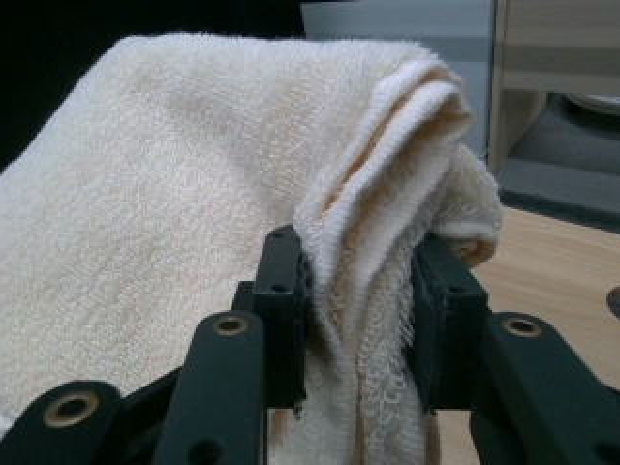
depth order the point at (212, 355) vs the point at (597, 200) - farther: the point at (597, 200)
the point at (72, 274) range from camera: 11cm
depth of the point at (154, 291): 11cm
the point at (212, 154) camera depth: 11cm
